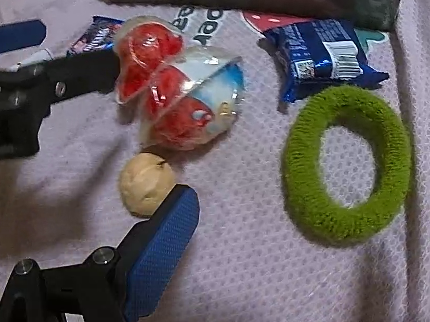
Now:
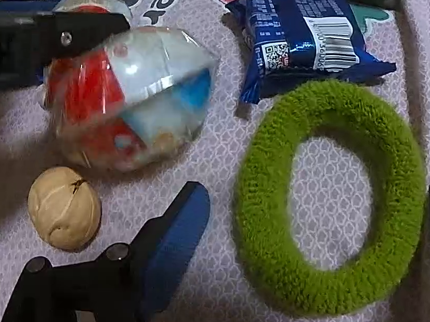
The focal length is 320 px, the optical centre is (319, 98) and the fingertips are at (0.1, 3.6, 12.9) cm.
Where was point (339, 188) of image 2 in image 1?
[352, 159]
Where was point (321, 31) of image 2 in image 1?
[335, 52]
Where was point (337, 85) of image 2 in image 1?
[349, 89]
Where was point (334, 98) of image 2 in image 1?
[347, 97]
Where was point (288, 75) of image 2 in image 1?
[314, 82]
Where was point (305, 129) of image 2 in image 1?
[328, 118]
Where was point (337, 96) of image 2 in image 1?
[349, 96]
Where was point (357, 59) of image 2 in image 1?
[361, 71]
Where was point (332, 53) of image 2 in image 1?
[343, 67]
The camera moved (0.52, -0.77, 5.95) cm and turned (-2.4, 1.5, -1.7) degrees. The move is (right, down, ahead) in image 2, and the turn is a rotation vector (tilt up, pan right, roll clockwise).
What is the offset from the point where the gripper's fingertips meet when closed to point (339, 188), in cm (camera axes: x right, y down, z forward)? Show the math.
Match in image 1: (352, 159)
Lens distortion: small
Without the rotation = (352, 159) rotated by (2.4, -1.5, 1.7) degrees = (342, 146)
Parallax in y = 146 - 188 = -42 px
Pixels from centre = 146 - 98 = 48 px
Depth = (focal length * move down - pixels from centre * move ahead) / parallax = (320 * (-0.77) - 48 * 5.95) / (-42) = (-246.4 - 285.6) / (-42) = -532 / (-42) = 12.7 cm
Right of the camera = (x - centre x) * depth / focal length = (339 - 319) * 12.7 / 320 = 0.8 cm
Down from the camera = (y - centre y) * depth / focal length = (188 - 98) * 12.7 / 320 = 3.6 cm
Offset = (right, down, depth) - fingertips = (0.8, 3.6, 12.7) - (0.1, 3.6, 12.9) = (0.7, 0.0, -0.2) cm
Between the fingers? yes
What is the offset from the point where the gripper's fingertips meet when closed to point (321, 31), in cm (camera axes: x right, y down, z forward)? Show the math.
Match in image 1: (335, 52)
Lens distortion: small
Without the rotation = (335, 52) rotated by (2.4, -1.5, 1.7) degrees = (328, 39)
Parallax in y = 39 - 31 = 8 px, too small to triangulate
Depth by eye ≈ 13.8 cm
Right of the camera = (x - centre x) * depth / focal length = (321 - 319) * 13.8 / 320 = 0.1 cm
Down from the camera = (y - centre y) * depth / focal length = (31 - 98) * 13.8 / 320 = -2.9 cm
Offset = (right, down, depth) - fingertips = (0.1, -2.9, 13.8) - (0.1, 3.6, 12.9) = (0.0, -6.5, 0.9) cm
Between the fingers? no
